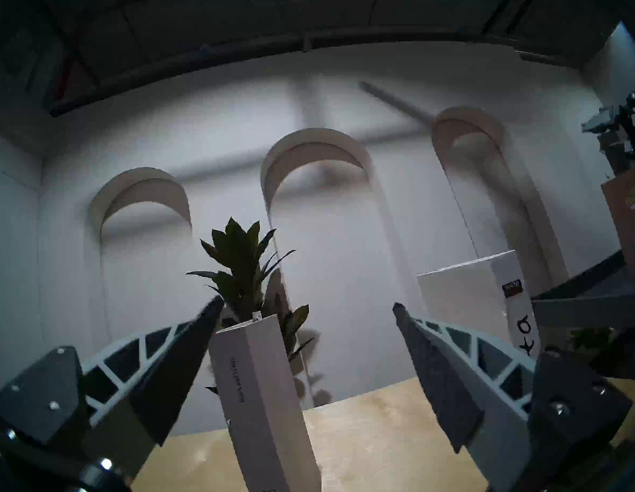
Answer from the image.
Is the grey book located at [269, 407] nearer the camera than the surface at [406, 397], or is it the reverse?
grey book located at [269, 407]
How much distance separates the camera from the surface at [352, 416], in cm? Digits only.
54.4
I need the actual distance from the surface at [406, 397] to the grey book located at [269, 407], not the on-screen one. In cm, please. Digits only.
45.9
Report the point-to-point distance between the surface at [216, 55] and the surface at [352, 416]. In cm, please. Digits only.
252.2
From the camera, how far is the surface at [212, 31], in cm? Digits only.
301.5
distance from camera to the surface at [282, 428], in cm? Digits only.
25.6
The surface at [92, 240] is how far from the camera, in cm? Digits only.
163.1
